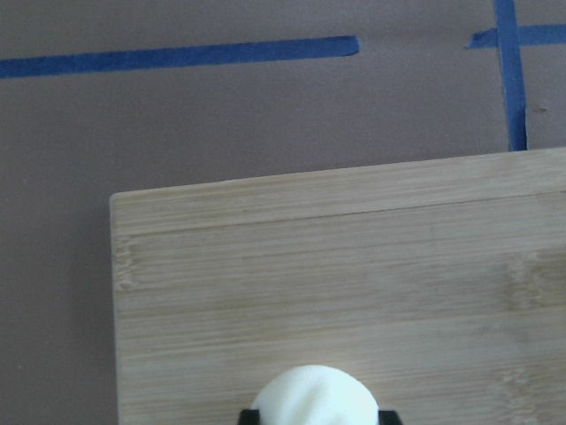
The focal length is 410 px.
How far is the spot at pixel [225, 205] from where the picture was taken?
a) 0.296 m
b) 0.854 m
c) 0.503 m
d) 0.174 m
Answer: d
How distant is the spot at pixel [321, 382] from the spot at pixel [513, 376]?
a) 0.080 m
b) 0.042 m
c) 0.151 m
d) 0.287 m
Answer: a
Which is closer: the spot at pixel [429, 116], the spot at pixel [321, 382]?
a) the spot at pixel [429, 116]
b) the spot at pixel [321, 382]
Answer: b
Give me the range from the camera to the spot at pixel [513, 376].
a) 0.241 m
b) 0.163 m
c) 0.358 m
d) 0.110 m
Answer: b
